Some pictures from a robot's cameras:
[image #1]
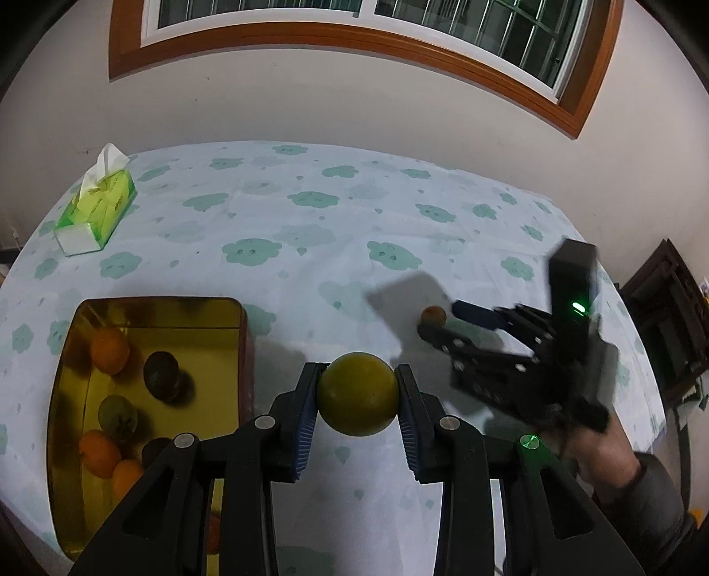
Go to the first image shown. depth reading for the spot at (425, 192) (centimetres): 44
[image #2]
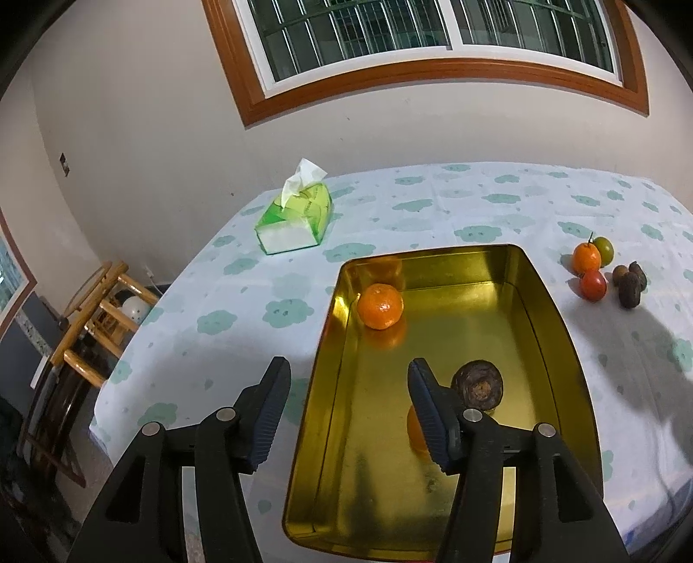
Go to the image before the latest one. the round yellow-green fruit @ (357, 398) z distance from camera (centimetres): 10
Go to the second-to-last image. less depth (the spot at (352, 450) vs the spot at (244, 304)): spot at (352, 450)
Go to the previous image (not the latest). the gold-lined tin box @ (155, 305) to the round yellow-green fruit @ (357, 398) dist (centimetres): 18
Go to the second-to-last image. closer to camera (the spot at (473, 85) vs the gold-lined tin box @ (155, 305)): gold-lined tin box @ (155, 305)
